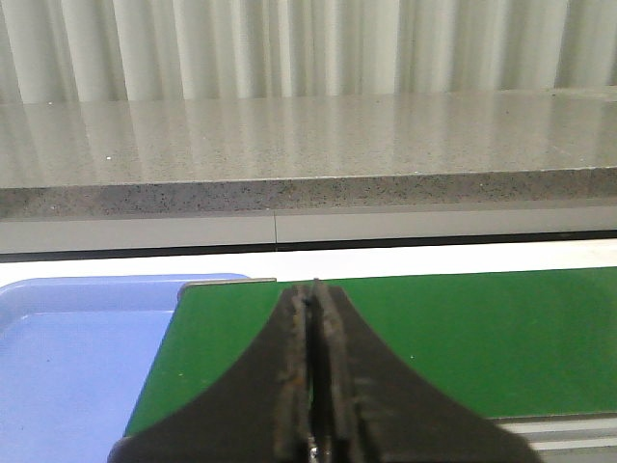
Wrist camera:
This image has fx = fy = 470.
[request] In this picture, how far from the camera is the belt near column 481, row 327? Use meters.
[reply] 0.320m
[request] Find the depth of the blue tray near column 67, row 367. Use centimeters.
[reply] 39.8cm
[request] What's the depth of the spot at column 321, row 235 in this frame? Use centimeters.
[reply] 58.5cm
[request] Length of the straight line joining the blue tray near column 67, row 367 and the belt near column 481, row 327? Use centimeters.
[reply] 33.2cm
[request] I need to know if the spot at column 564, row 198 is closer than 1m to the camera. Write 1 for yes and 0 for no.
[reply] 1
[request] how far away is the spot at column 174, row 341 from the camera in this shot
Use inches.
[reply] 12.6in
